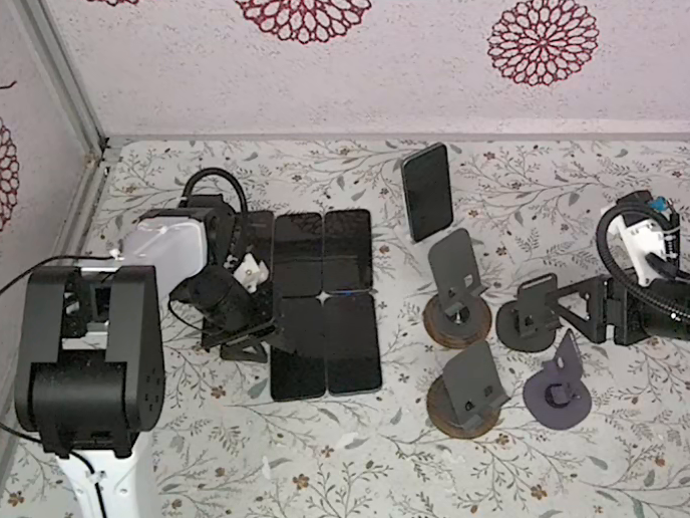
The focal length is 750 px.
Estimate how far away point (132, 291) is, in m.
0.564
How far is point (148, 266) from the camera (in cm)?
57.6
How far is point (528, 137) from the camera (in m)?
1.272
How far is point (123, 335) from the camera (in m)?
0.556
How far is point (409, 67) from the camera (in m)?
1.189
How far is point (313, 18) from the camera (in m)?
1.110
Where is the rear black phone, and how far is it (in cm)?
(426, 178), 100.5 cm
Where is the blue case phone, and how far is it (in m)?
(346, 245), 1.101 m
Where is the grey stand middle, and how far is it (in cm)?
(530, 323), 96.3 cm
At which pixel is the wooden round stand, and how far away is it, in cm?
(466, 399), 87.5 cm
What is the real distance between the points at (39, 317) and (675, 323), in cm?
54.5
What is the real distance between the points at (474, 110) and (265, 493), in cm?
68.8
